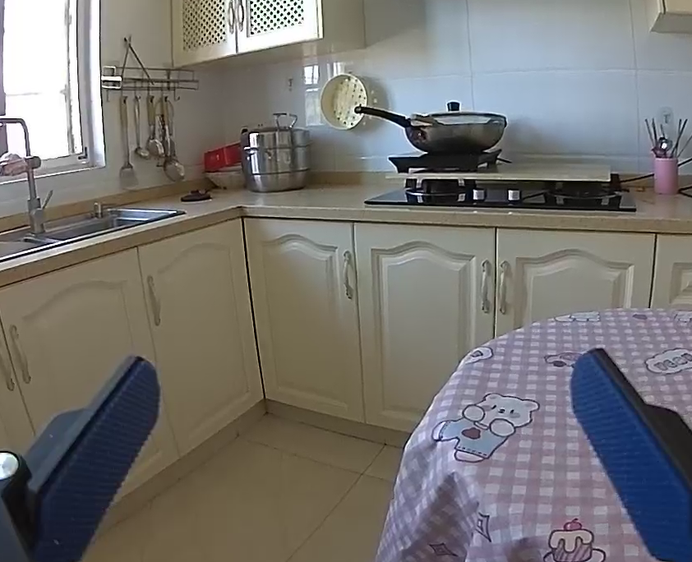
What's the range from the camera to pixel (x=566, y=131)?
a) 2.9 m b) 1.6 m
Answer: b
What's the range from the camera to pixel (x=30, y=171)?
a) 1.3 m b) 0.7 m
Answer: a
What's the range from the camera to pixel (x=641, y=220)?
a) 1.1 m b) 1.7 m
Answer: a
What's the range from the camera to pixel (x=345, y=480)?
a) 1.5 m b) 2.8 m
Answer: a
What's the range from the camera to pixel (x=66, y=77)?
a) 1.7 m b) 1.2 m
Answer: a
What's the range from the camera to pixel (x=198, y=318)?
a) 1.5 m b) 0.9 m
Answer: a
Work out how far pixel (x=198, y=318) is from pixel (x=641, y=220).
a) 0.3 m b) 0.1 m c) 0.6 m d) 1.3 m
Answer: d
